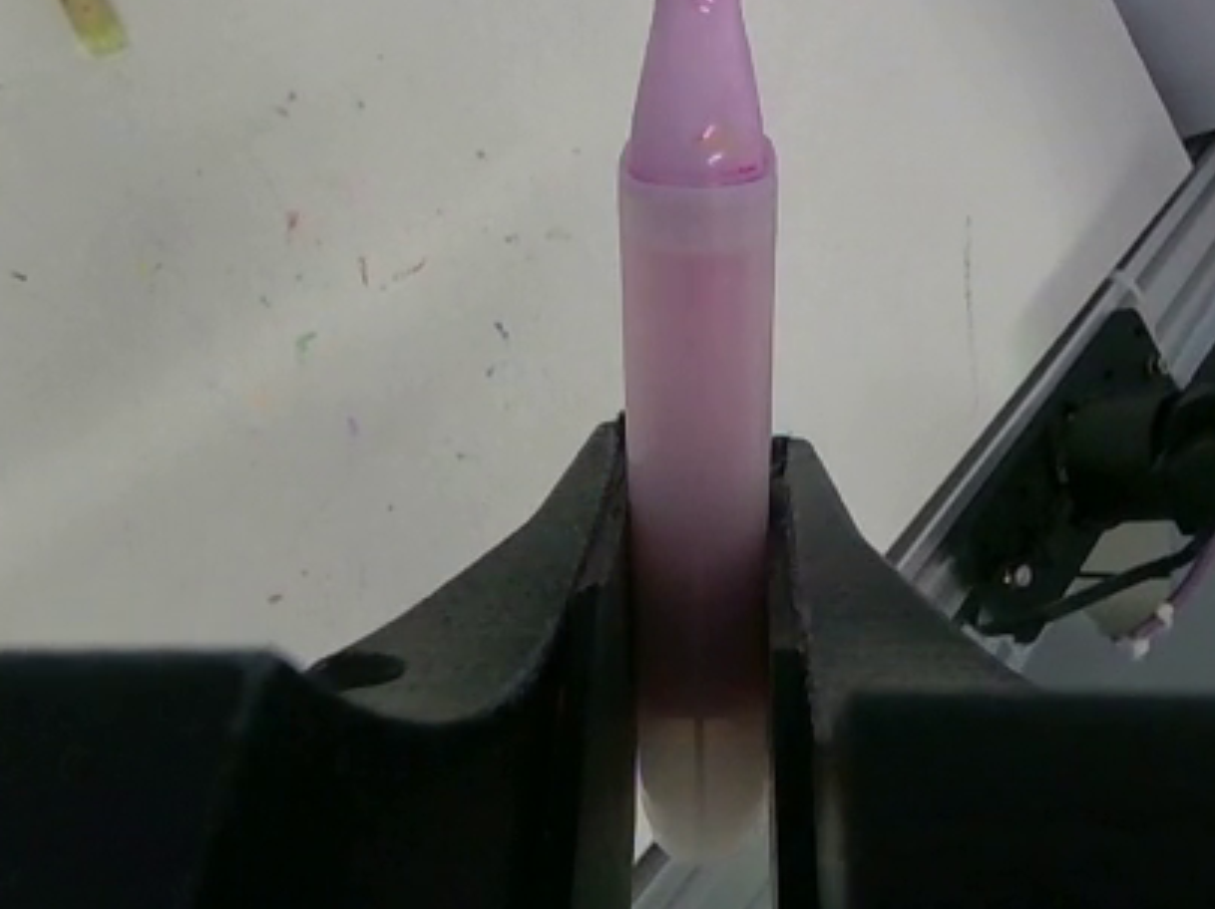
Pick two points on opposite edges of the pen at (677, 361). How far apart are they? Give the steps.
Real span: about 1.4 cm
Endpoints: (623, 361), (770, 361)
Span in the image = 770 - 623 = 147 px
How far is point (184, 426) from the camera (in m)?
0.343
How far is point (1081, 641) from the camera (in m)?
0.590
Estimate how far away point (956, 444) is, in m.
0.557
